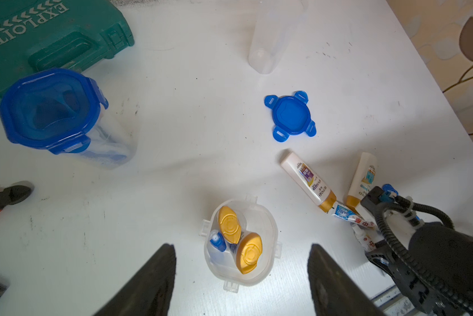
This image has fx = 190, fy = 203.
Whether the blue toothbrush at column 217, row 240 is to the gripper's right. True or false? false
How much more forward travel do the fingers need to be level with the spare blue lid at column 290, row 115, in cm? 33 centimeters
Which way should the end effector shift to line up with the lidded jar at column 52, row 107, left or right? left
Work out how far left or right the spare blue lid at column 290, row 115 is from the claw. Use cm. right: 11 centimeters
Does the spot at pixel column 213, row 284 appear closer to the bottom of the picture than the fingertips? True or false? true
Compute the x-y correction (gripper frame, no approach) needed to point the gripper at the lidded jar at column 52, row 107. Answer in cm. left: 22 centimeters, up: 3 centimeters
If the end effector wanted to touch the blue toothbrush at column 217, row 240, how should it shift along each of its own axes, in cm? left: 3 centimeters, down: 9 centimeters, forward: 8 centimeters
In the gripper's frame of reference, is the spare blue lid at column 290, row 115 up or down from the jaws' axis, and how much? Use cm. down: 4 centimeters
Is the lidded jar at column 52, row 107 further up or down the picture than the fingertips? up
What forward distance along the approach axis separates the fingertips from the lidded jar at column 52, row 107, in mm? 153 millimeters
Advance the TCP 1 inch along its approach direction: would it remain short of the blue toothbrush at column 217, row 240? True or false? true
